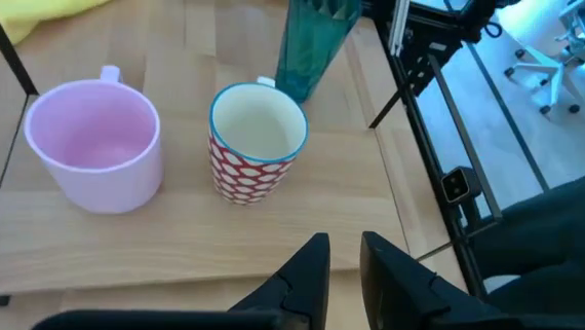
To drop the pink mug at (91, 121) out of the shot soonest, which way should the camera pan, right or left?
Answer:
right
Which side of the frame, right or left, would you cut away to lose the tall teal cup while keeping the pink mug?
Answer:
right
Moving straight at a fixed speed, which of the tall teal cup or the white handle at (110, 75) would take the camera fewer seconds to touch?
Answer:
the white handle
If pixels are streamed from the bottom row upward, does the pink mug arrive before the tall teal cup?
Answer:
yes
Of the two ends of the x-interval covering the tall teal cup and the white handle, which, left or right, is set by the white handle?
Answer:
left
